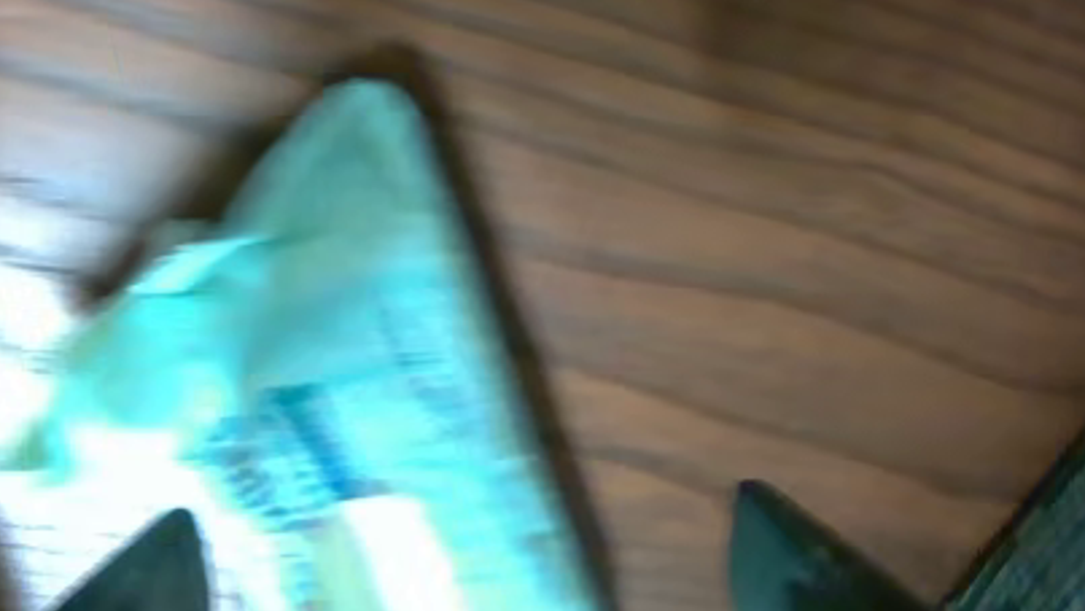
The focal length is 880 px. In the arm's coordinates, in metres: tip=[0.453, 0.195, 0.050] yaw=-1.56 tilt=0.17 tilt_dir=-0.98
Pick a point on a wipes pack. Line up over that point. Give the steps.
Wipes pack: at (286, 367)
Spot straight below the gripper: (409, 407)
Offset right in the image ≈ -0.017 m
Offset up in the image ≈ 0.008 m
Image right, in the arm's axes = (cos(yaw), sin(yaw)) = (cos(-1.56), sin(-1.56)) = (0.011, -1.000)
Image up, in the arm's axes = (-sin(yaw), cos(yaw)) = (1.000, 0.011)
Move = offset right × image right + offset up × image up = -0.017 × (0.011, -1.000) + 0.008 × (1.000, 0.011) = (0.008, 0.017) m
New position = tip + move = (0.453, 0.195) + (0.008, 0.017) = (0.461, 0.212) m
Distance to move = √(0.008² + 0.017²) = 0.019 m
Lined up already (within 0.02 m)? 0.019 < 0.02, so yes
